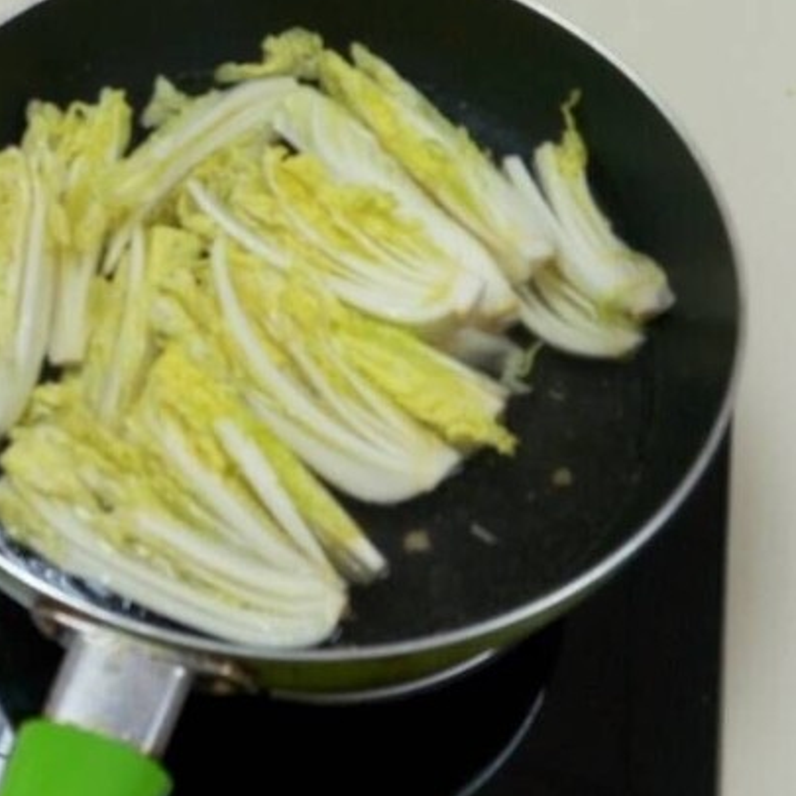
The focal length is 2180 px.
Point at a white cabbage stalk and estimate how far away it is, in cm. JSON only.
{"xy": [160, 535], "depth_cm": 74.2}
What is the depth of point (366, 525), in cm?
76.2
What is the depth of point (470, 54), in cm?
84.7
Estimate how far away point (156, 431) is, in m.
0.770
